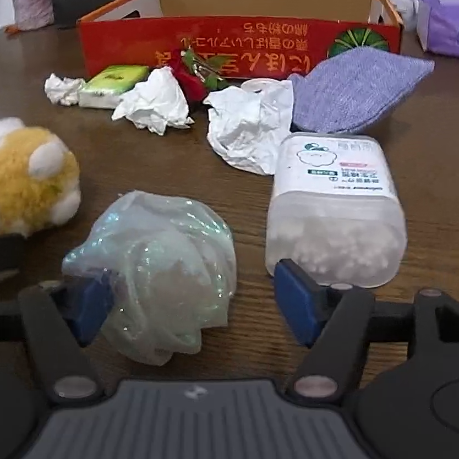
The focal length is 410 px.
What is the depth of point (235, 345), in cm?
16.7
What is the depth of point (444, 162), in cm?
26.1
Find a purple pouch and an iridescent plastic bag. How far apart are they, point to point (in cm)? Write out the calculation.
Purple pouch: at (458, 20), depth ~ 41.9 cm
Iridescent plastic bag: at (167, 253), depth ~ 12.7 cm
Difference in the image plane ~ 40.5 cm
Depth difference = 41.9 - 12.7 = 29.2 cm
Straight-line distance = sqrt(difference in the image plane**2 + depth difference**2) = sqrt(40.5**2 + 29.2**2) = 49.9 cm
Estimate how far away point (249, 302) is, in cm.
18.6
